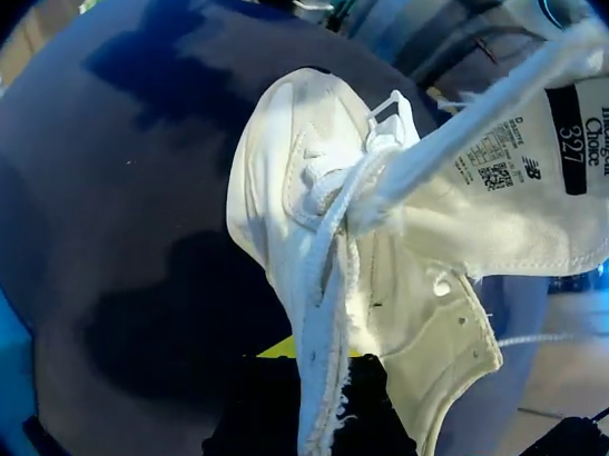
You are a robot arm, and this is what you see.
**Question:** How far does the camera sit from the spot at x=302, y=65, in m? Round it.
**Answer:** 0.28 m.

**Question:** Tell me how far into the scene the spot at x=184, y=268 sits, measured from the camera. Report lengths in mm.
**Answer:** 187 mm.

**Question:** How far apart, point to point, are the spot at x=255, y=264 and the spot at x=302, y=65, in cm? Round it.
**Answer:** 28 cm.

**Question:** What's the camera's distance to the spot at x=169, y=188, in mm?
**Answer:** 198 mm.

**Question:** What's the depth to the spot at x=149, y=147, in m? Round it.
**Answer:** 0.20 m.

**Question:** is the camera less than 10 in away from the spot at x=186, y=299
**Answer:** Yes.

